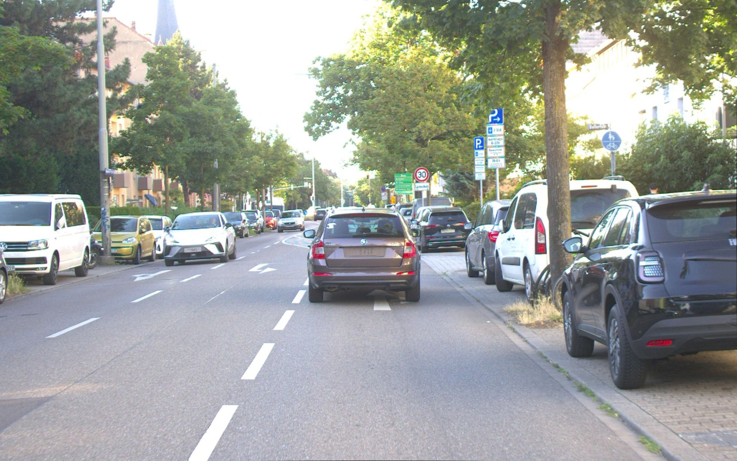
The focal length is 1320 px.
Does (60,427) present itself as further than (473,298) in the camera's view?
No

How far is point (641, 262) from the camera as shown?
33.5 ft

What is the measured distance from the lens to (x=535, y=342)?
14.6 meters

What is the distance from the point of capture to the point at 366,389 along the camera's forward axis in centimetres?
1081

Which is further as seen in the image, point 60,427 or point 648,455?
point 60,427

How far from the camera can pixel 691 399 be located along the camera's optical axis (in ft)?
32.7

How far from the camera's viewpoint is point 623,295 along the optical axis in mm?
10310

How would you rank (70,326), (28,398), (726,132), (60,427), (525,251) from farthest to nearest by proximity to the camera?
1. (726,132)
2. (525,251)
3. (70,326)
4. (28,398)
5. (60,427)

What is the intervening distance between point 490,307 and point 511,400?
893cm

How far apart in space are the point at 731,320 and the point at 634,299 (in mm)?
720

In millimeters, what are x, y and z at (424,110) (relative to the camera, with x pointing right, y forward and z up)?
(2333, 52287, 4543)

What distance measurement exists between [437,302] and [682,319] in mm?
10668

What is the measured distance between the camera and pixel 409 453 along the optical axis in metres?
8.13

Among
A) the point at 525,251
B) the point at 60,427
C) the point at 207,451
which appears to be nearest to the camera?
the point at 207,451

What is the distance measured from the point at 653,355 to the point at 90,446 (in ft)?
13.8

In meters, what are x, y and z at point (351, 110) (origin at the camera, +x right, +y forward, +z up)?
(-0.69, 62.29, 5.42)

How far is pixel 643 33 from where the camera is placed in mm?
18152

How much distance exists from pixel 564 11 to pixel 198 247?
22.1m

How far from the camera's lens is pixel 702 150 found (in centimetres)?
4239

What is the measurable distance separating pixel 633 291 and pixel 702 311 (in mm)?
586

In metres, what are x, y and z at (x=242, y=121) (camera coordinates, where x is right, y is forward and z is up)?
(-5.72, 61.07, 4.81)

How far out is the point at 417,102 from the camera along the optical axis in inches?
2085

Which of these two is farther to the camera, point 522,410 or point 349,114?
point 349,114
